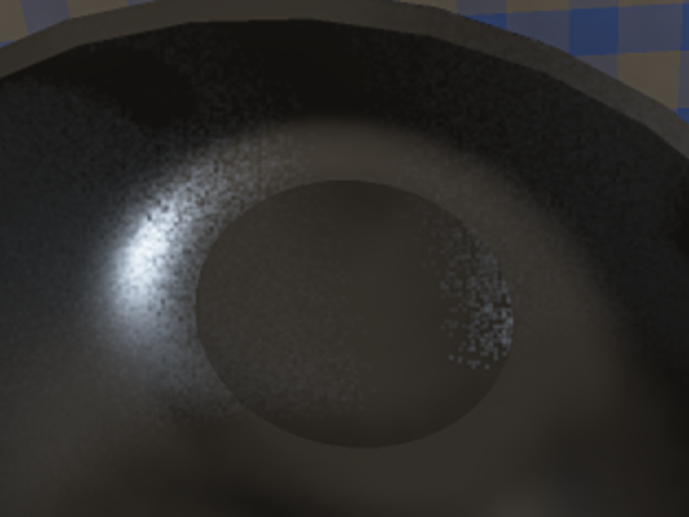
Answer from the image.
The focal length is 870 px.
Between the spot at pixel column 269, row 58 and the bowl near column 313, row 383, the one lying at greater depth is the bowl near column 313, row 383.
The picture puts the spot at pixel column 654, row 177 at a depth of 119 millimeters.
The estimated depth of the spot at pixel column 91, row 236 from the camera is 158 millimeters.
The Euclidean distance from the bowl near column 313, row 383 to the spot at pixel column 91, row 236 measures 53 millimeters.
Between the spot at pixel column 445, row 36 and the spot at pixel column 20, row 370, the one that comes first in depth is the spot at pixel column 445, row 36.
The spot at pixel column 558, row 482 sits 174 millimeters from the camera.
Seen from the camera, the spot at pixel column 89, row 240 lies at a depth of 159 millimeters.
